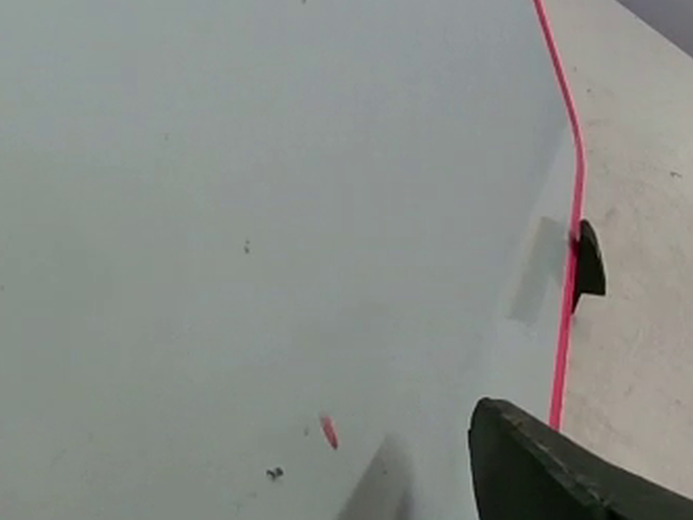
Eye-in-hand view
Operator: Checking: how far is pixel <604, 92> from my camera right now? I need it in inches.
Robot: 21.6 in
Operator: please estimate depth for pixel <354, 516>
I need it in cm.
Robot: 13.8 cm
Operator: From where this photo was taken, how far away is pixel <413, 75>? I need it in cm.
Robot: 21.4 cm
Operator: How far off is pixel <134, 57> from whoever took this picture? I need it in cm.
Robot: 11.5 cm
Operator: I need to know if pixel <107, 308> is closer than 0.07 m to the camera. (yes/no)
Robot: no
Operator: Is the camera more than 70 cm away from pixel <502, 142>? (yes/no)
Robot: no
